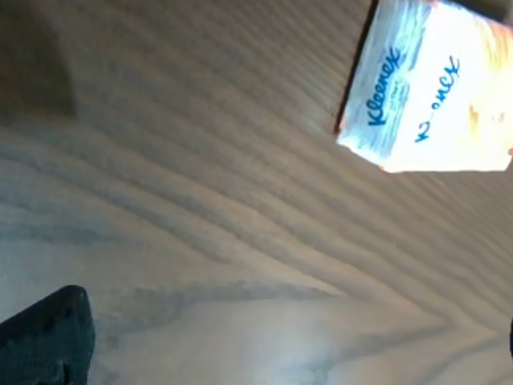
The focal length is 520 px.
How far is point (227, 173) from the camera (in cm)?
15.5
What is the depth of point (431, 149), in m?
0.164
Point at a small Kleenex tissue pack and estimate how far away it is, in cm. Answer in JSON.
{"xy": [448, 70], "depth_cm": 15.4}
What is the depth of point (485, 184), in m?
0.252
